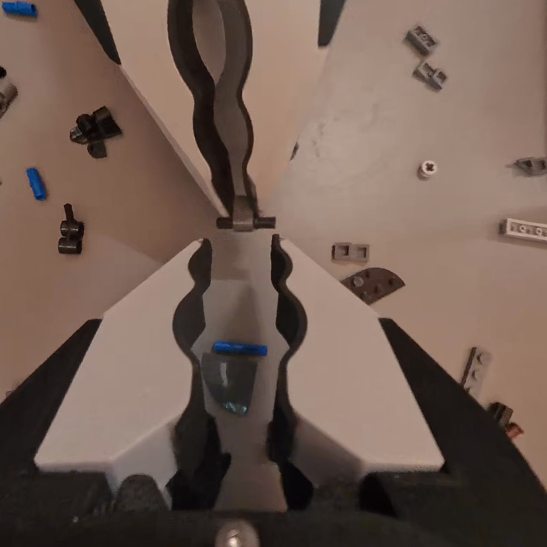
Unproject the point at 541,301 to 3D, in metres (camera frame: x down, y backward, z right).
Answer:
(0.014, -0.197, 0.127)

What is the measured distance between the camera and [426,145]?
203 millimetres

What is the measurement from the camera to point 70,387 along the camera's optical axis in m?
0.07

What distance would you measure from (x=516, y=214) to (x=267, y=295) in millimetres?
131

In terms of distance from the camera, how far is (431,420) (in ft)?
0.24

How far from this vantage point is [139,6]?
10.6 cm

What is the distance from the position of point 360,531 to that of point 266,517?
12mm

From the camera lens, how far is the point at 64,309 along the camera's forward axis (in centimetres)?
16.4

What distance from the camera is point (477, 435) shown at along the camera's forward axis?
0.231 ft

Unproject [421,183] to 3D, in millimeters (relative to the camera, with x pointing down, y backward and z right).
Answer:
(-45, -199, 72)

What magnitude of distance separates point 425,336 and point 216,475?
0.11 meters

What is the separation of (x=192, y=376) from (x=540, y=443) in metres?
0.18

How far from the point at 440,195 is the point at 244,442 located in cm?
15.1

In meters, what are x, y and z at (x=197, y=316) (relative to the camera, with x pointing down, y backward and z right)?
(0.013, -0.109, -0.023)

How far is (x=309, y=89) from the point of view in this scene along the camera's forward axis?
0.11 m

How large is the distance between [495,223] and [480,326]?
2.06 inches

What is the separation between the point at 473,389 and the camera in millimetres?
179

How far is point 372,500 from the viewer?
6.5 centimetres
